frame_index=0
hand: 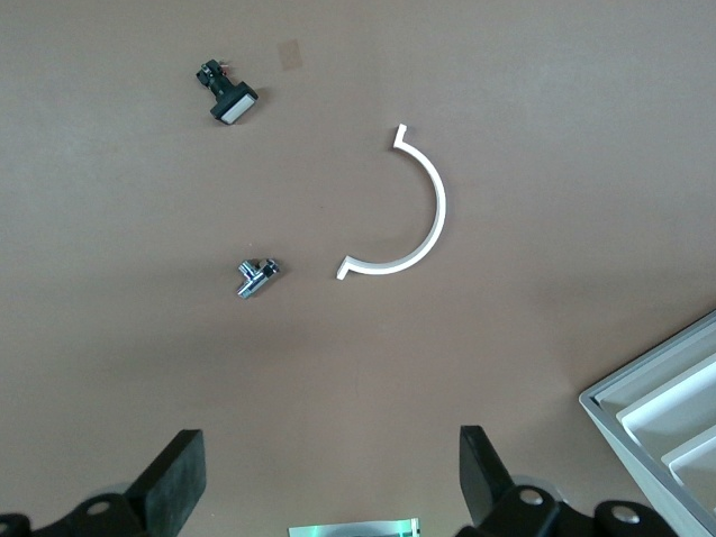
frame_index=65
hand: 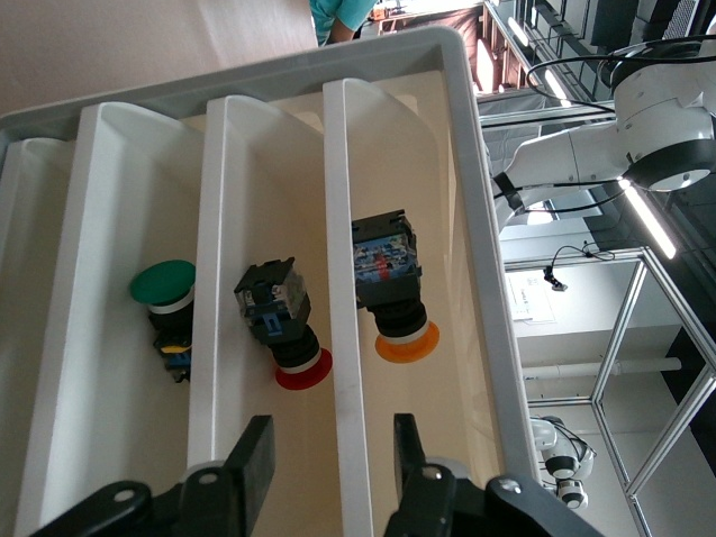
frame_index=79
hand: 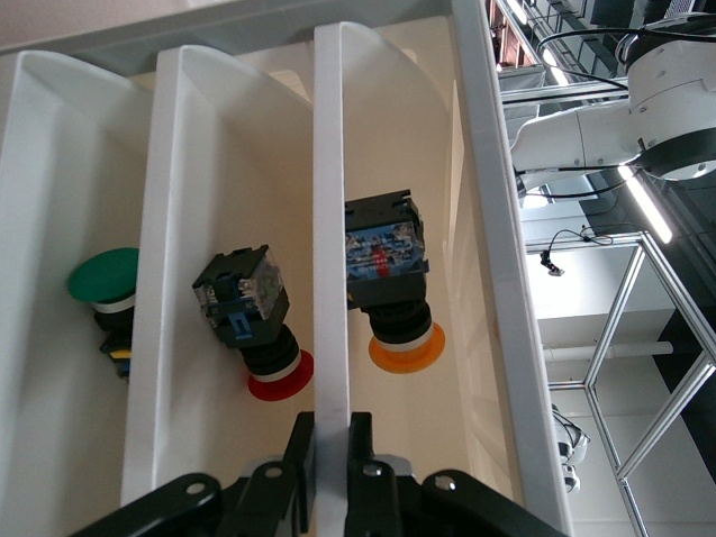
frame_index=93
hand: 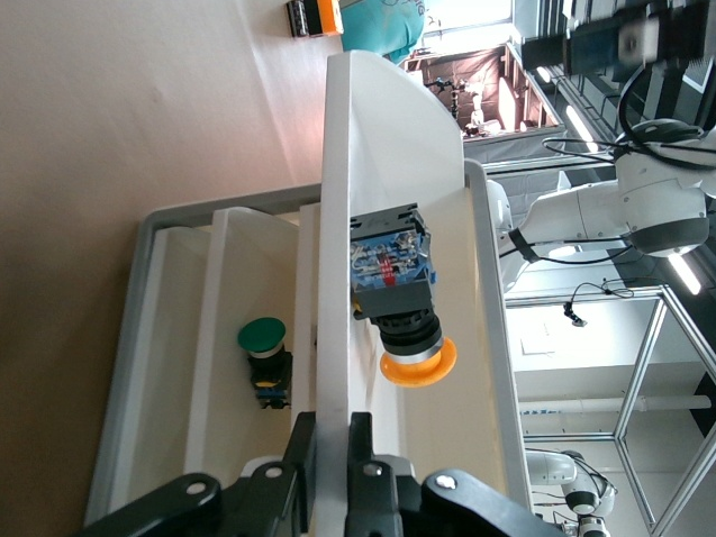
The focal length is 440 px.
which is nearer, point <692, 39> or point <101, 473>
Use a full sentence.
Between point <101, 473> and point <692, 39>, the nearer to the camera turns out to be point <101, 473>.

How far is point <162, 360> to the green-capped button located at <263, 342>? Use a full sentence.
The real-world distance between point <162, 360> and the green-capped button located at <263, 342> is approximately 3.0 inches.

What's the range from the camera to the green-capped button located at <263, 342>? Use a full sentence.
The picture puts the green-capped button located at <263, 342> at a depth of 13.5 inches.

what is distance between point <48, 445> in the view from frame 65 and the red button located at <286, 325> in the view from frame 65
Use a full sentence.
The red button located at <286, 325> in the view from frame 65 lies at a distance from point <48, 445> in the view from frame 65 of about 4.7 inches.

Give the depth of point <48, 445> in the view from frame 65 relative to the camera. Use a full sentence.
The range from the camera to point <48, 445> in the view from frame 65 is 7.3 inches.

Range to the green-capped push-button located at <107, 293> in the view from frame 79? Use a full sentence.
Looking through the camera, the green-capped push-button located at <107, 293> in the view from frame 79 is about 8.0 inches away.

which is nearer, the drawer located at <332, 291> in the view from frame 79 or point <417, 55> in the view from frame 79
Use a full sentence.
The drawer located at <332, 291> in the view from frame 79 and point <417, 55> in the view from frame 79 differ in depth, and the closer of them is the drawer located at <332, 291> in the view from frame 79.

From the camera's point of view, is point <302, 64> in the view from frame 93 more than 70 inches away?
No

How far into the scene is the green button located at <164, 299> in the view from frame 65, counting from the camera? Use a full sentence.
The range from the camera to the green button located at <164, 299> in the view from frame 65 is 9.7 inches.

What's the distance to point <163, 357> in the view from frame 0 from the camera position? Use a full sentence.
The distance from the camera to point <163, 357> in the view from frame 0 comes out to 22.6 inches.

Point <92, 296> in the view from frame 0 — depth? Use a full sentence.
From the lens, point <92, 296> in the view from frame 0 is about 21.9 inches away.

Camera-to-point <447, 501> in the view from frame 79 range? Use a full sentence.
In camera coordinates, point <447, 501> in the view from frame 79 has a depth of 4.0 inches.

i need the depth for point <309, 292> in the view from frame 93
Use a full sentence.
The distance from the camera to point <309, 292> in the view from frame 93 comes out to 12.4 inches.

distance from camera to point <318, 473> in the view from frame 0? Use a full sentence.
Point <318, 473> in the view from frame 0 has a depth from the camera of 24.0 inches.

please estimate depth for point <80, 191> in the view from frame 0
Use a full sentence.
Point <80, 191> in the view from frame 0 has a depth from the camera of 20.8 inches.

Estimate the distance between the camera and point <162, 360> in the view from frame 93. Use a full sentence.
The depth of point <162, 360> in the view from frame 93 is 13.0 inches.

